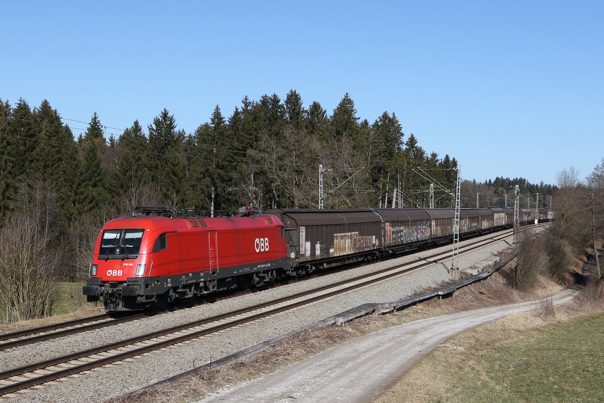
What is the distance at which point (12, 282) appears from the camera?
22.1 metres

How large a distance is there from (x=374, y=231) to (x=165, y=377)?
94.8ft

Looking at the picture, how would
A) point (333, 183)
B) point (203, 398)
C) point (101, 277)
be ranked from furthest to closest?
1. point (333, 183)
2. point (101, 277)
3. point (203, 398)

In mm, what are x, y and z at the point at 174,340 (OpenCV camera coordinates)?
(-3650, 3987, 16023)

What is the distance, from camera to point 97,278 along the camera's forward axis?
1942 cm

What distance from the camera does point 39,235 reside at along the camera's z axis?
143ft

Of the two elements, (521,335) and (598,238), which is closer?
(521,335)

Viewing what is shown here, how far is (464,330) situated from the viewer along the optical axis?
20956 millimetres

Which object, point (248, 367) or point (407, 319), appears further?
point (407, 319)

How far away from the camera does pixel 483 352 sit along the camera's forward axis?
18364mm

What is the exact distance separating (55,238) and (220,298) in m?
40.9

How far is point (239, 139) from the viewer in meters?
67.9

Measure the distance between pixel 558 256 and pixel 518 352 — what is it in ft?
151

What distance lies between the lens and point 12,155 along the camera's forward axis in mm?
63704

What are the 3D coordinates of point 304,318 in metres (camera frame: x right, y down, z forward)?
(0.09, 4.29, 20.38)

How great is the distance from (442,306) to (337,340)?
11.8 m

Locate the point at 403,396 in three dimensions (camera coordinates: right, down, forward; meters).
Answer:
(2.12, 4.04, 11.54)

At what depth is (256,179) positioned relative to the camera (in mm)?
66784

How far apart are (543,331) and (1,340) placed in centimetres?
2320

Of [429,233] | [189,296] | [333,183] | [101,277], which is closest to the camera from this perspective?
[101,277]

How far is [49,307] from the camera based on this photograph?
77.1ft

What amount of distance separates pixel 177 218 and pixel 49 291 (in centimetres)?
673

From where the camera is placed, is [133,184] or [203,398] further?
[133,184]
